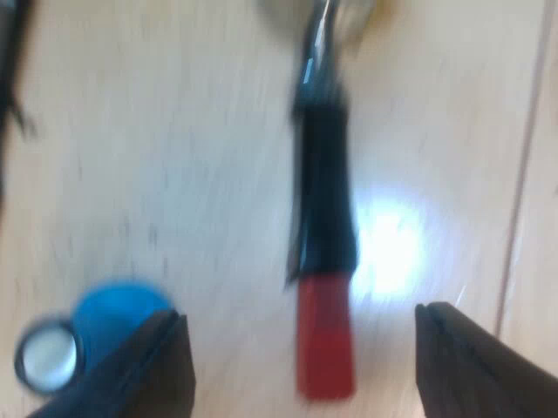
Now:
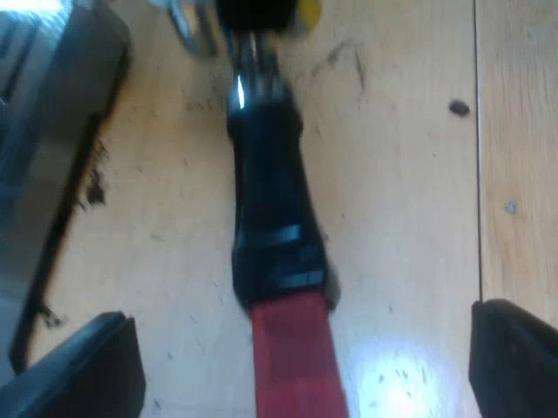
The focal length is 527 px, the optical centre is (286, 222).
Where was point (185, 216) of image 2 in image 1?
[180, 22]
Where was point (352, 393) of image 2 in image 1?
[364, 238]
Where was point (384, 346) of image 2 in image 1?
[403, 191]
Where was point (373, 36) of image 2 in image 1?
out of view
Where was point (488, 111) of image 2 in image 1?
out of view
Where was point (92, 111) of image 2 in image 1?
out of view
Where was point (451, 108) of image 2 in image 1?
out of view
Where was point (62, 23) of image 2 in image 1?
out of view
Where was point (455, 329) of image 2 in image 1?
[486, 178]
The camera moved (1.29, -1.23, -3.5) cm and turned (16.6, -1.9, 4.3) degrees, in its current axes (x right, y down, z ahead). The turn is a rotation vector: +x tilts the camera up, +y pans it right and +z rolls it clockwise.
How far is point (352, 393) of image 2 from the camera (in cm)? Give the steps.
Same point in image 1: (364, 238)
Lens distortion: small
With the camera's turn undone = (364, 238) rotated by (-16.6, 1.9, -4.3) degrees = (394, 390)
Disparity in x = 394 - 352 = 42 px
Pixels from centre = 394 - 286 = 108 px
Depth = (focal length * move right - pixels from centre * move ahead) / disparity = (527 * 1.29 - 108 * (-3.5)) / 42 = (679.83 - (-378)) / 42 = 1057.83 / 42 = 25.2 cm
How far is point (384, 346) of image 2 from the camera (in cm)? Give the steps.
Same point in image 1: (403, 191)
Lens distortion: small
With the camera's turn undone = (403, 191) rotated by (-16.6, 1.9, -4.3) degrees = (428, 336)
Disparity in x = 428 - 384 = 44 px
Pixels from centre = 428 - 286 = 142 px
Depth = (focal length * move right - pixels from centre * move ahead) / disparity = (527 * 1.29 - 142 * (-3.5)) / 44 = (679.83 - (-497)) / 44 = 1176.83 / 44 = 26.7 cm
